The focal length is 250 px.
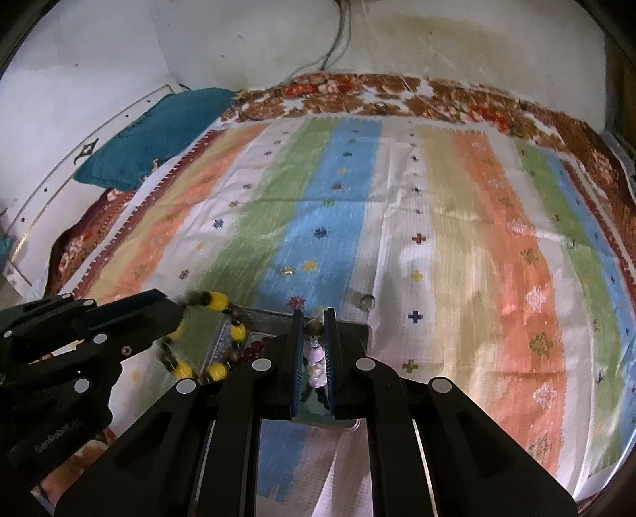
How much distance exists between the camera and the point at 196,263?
0.355 meters

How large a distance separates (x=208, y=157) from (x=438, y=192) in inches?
23.53

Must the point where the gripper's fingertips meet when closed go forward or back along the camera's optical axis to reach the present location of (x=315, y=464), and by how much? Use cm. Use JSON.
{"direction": "forward", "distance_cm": 4.0}

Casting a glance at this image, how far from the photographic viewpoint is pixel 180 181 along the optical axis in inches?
21.95

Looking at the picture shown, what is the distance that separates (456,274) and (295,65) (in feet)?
3.210

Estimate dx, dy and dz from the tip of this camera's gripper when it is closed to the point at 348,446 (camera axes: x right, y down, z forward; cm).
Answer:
(2.8, 13.8, 5.0)

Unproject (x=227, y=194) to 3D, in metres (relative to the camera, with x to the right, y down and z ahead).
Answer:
(-0.184, -0.134, 0.466)

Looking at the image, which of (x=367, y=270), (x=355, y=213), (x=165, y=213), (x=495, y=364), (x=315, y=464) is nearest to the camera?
(x=315, y=464)

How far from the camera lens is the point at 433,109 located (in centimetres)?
59.4

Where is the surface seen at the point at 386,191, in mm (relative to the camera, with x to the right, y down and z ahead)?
(118, -116, 393)

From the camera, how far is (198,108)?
730mm

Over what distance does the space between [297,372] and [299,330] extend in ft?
0.080

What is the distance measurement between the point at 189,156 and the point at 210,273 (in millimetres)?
534

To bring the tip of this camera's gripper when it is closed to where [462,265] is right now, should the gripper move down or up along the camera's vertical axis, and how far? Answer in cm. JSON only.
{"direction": "up", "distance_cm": 2.9}

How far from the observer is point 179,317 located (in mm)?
110

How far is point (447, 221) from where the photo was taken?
1.080 feet

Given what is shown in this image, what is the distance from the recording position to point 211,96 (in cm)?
77.0

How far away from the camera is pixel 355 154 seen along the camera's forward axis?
1.588 feet

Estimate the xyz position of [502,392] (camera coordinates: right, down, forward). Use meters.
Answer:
(0.201, 0.144, 0.178)

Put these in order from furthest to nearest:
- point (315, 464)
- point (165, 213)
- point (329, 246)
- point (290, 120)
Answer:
point (290, 120)
point (165, 213)
point (329, 246)
point (315, 464)

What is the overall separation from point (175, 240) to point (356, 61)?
88.1cm

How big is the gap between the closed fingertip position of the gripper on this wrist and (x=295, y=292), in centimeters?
18.1

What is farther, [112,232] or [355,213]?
[112,232]

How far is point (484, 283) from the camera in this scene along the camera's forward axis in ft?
0.870

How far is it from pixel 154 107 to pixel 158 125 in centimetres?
30.3

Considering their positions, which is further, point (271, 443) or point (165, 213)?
point (165, 213)
